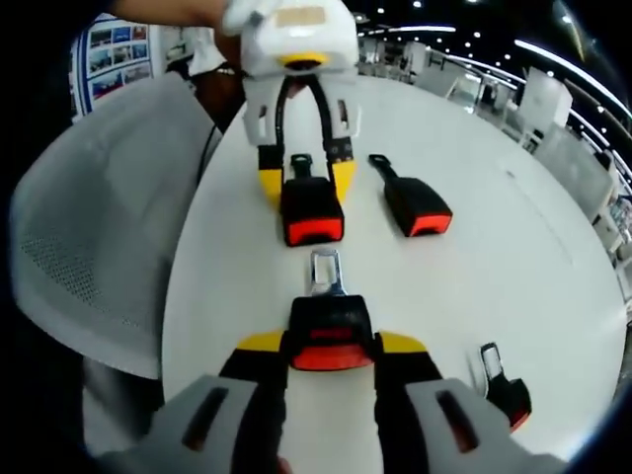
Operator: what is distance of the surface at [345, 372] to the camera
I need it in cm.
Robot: Somewhere near 11.4 cm.
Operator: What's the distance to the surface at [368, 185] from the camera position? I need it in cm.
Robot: Maybe 23.7 cm.
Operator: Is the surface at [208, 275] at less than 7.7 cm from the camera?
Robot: No
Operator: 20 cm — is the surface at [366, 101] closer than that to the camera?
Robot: No
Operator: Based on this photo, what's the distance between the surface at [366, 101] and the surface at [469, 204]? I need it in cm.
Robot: That's roughly 53.5 cm.
